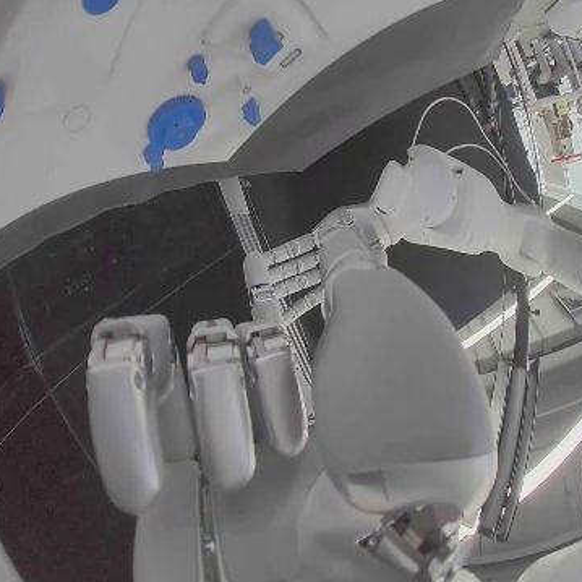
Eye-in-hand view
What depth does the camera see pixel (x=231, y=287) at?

90.5 cm

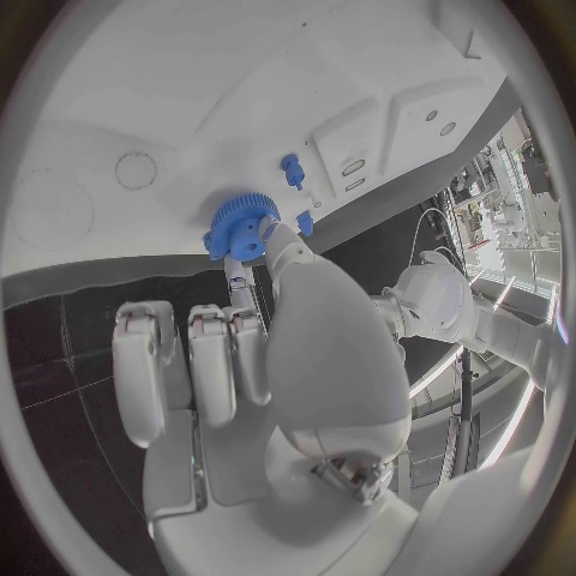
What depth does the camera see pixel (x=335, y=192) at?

18.1 cm

